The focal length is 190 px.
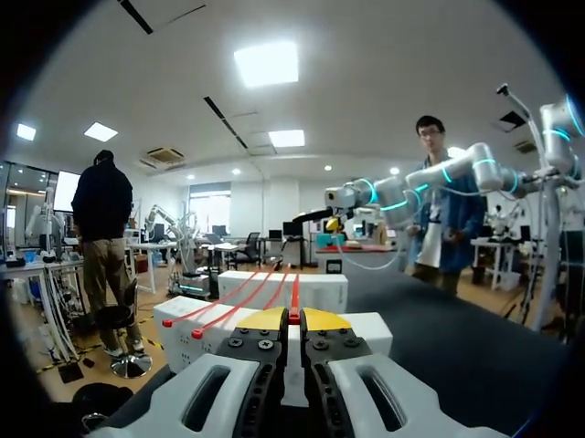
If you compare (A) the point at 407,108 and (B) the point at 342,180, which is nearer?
(A) the point at 407,108

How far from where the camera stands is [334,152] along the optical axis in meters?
3.92

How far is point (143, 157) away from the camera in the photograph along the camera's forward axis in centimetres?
301.2

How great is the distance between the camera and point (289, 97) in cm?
207.5

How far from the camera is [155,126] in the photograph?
2.14 metres

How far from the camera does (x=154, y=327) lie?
1345mm

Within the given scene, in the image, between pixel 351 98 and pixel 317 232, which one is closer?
pixel 351 98

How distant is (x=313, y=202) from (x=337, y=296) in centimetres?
506.3

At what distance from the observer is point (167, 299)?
7.011ft

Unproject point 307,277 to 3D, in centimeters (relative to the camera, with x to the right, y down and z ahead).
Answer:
(2.3, 11.2, 40.5)

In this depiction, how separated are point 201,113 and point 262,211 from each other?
11.241 feet

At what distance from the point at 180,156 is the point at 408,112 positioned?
434.5 cm

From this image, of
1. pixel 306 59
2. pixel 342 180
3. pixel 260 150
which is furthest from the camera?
pixel 342 180

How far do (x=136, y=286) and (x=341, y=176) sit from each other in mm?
5342

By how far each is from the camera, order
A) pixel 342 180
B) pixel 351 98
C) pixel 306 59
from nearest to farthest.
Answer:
pixel 306 59 < pixel 351 98 < pixel 342 180

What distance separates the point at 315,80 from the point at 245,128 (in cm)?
148.3

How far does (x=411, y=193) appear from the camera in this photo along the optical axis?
0.71 m

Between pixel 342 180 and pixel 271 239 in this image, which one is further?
pixel 342 180

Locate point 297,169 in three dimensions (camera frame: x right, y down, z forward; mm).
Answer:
(16, -1444, 4804)

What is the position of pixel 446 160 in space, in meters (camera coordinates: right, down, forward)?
(0.880, -0.387, 0.839)

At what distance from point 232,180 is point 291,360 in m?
5.76

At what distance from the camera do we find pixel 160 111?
1.84 m

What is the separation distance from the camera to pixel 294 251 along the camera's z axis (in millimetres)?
5005
